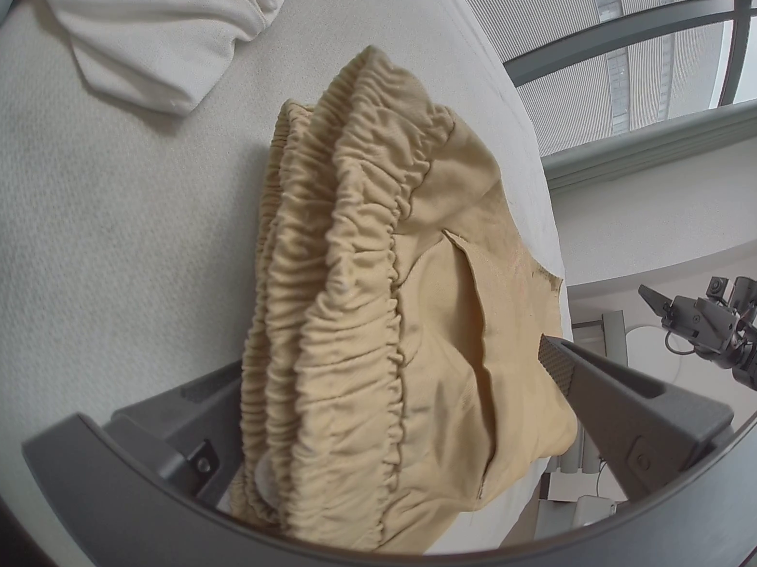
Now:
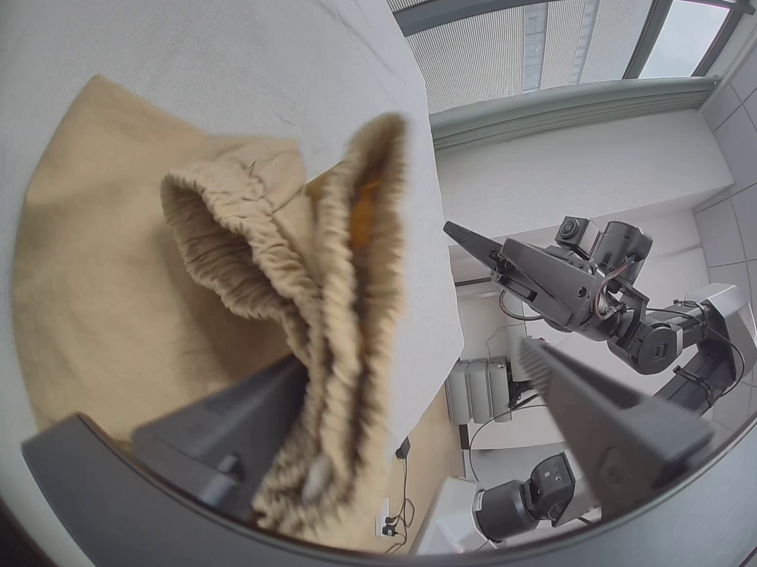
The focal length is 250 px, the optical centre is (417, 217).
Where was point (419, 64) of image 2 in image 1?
[518, 118]
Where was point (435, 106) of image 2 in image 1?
[532, 155]
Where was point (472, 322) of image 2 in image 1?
hidden
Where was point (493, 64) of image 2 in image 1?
[585, 111]
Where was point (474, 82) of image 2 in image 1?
[568, 129]
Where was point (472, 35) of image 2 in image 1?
[565, 86]
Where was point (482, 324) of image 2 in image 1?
hidden
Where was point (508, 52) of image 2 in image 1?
[599, 98]
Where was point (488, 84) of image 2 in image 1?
[581, 130]
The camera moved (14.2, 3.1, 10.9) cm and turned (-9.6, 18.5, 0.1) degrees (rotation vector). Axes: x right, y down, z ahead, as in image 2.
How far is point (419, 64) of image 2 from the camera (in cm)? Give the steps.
Same point in image 1: (518, 118)
Lens distortion: too large to triangulate
Depth by eye ≈ 131.5 cm
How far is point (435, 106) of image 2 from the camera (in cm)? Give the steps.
Same point in image 1: (532, 155)
Lens distortion: too large to triangulate
Depth by eye ≈ 165.4 cm
